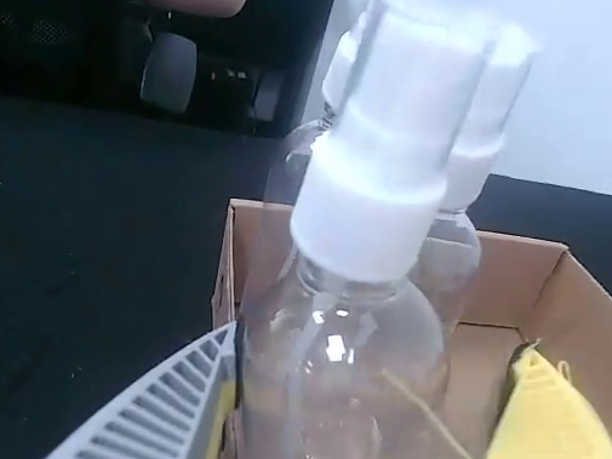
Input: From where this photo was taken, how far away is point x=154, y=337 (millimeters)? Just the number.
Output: 227
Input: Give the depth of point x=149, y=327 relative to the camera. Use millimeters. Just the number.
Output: 231
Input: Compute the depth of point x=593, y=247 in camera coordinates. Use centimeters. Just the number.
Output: 41.1
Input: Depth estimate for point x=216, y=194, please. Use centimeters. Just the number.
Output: 33.2
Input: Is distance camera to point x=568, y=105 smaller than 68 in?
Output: yes
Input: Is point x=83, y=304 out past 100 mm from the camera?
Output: yes
